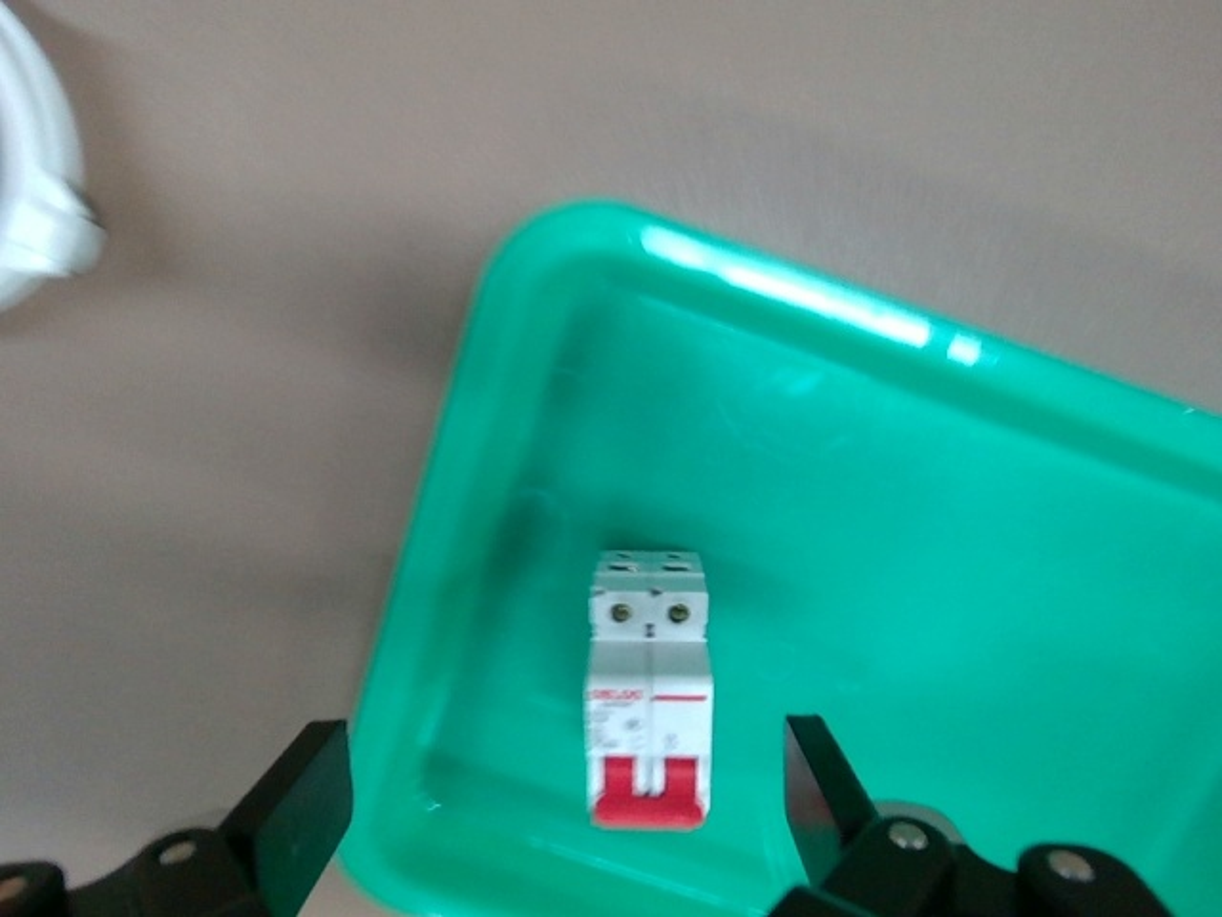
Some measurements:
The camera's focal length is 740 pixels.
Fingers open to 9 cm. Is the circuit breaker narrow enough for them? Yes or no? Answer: yes
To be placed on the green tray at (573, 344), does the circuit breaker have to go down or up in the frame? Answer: up
